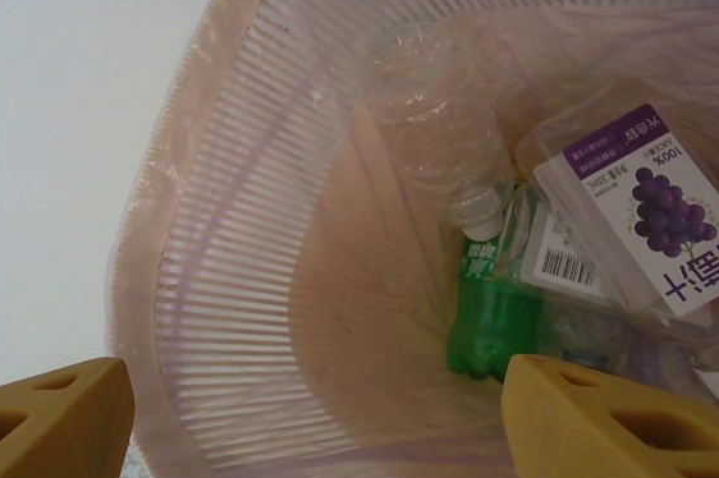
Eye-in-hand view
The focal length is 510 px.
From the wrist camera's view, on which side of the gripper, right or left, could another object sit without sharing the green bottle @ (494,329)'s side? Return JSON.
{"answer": "left"}
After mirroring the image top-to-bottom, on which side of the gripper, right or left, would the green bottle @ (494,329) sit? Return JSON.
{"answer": "right"}
